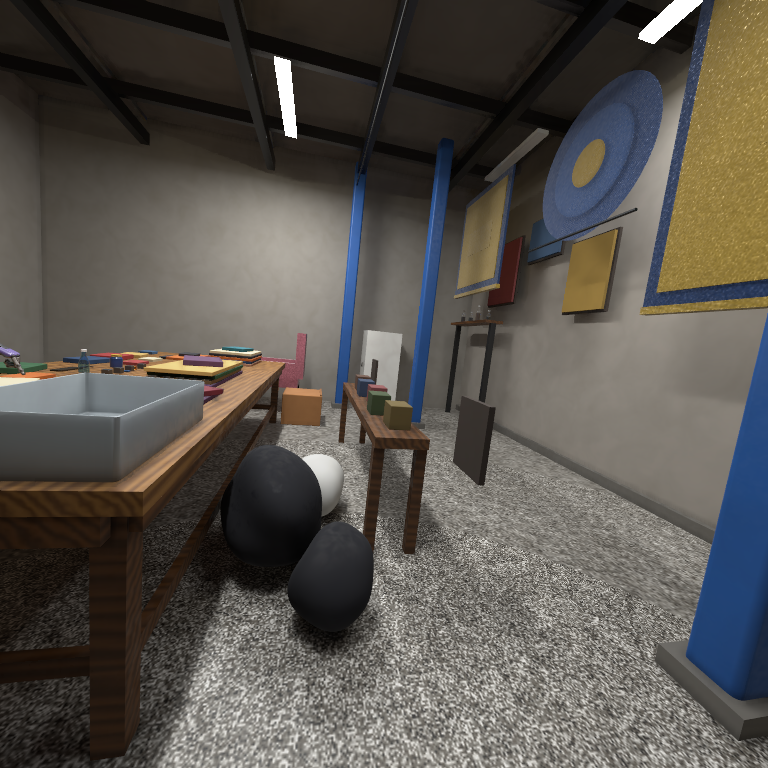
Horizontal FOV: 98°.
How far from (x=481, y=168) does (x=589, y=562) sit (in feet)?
17.933

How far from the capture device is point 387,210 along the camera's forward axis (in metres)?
5.918

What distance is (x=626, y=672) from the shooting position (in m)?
1.304

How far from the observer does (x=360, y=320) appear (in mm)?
6095

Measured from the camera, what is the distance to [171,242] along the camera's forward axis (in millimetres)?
5332

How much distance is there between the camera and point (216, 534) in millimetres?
1894

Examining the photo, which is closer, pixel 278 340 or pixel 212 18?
pixel 212 18

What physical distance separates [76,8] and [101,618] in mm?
5528

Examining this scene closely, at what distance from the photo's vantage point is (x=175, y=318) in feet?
18.031

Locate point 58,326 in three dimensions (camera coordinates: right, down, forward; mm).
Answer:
(-5050, -892, 5191)

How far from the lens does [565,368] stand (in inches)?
155.05

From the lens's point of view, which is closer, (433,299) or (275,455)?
(275,455)

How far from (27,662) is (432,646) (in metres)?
1.257

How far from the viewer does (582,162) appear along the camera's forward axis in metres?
2.991

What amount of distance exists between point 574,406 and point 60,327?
7.397 m

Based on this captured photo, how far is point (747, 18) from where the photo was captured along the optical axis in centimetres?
185.4

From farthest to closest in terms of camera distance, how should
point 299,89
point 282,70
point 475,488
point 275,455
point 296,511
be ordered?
point 299,89, point 282,70, point 475,488, point 275,455, point 296,511

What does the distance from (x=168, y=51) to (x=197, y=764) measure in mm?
5860

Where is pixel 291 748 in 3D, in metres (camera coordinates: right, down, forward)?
(-0.264, 1.040, 0.955)

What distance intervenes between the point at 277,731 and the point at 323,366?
17.460ft

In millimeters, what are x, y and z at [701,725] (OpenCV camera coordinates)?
(1078, 1159, 1136)

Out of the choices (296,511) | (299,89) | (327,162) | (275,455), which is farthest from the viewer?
(327,162)

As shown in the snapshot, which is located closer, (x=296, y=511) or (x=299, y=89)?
(x=296, y=511)
